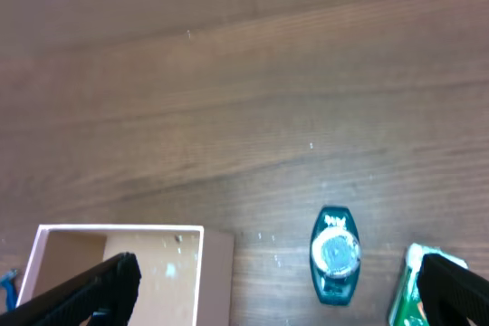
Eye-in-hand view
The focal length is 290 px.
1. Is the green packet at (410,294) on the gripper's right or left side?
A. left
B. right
B
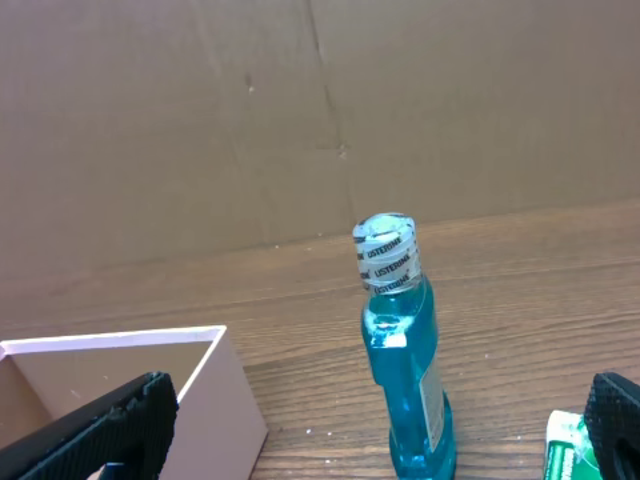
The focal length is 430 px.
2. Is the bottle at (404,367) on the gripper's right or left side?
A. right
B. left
A
